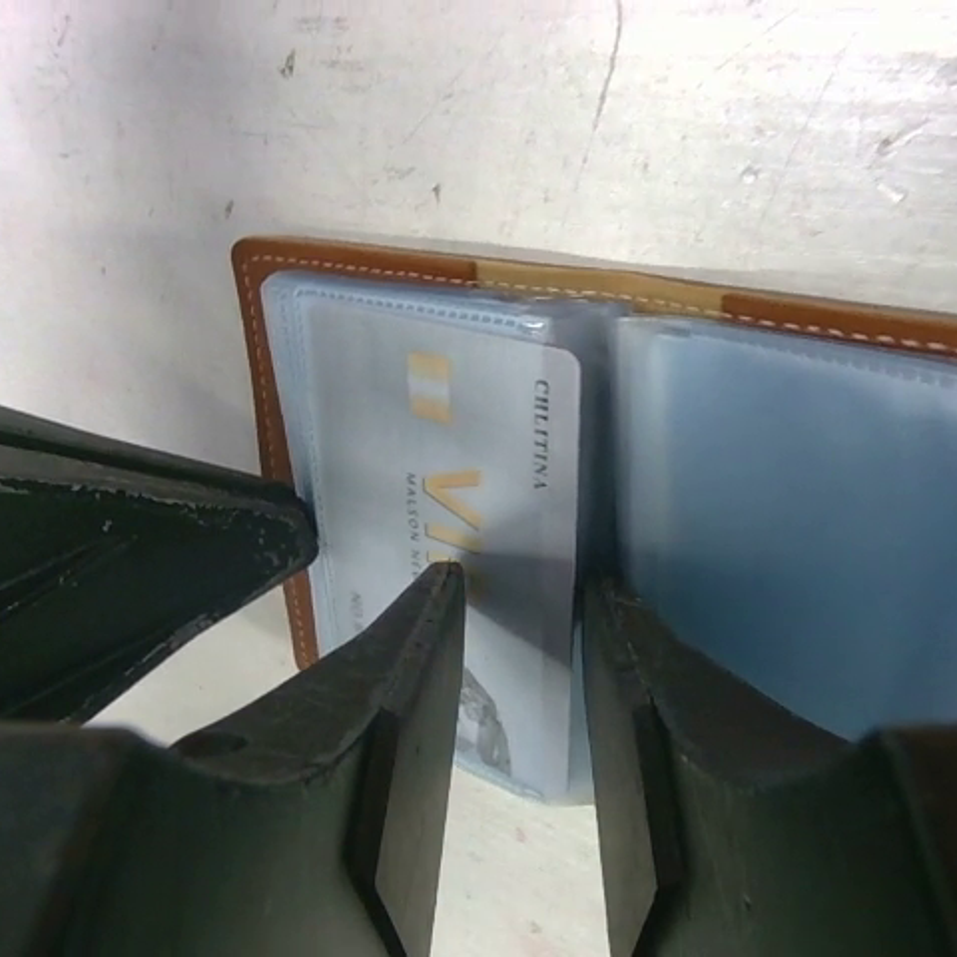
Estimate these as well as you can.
Q: Going straight, would the gripper go more than 0.011 meters wide of the light blue card at column 425, row 449?
A: Yes
Q: would the gripper's fingertips end up short of the light blue card at column 425, row 449 after going 0.03 meters forward?
A: No
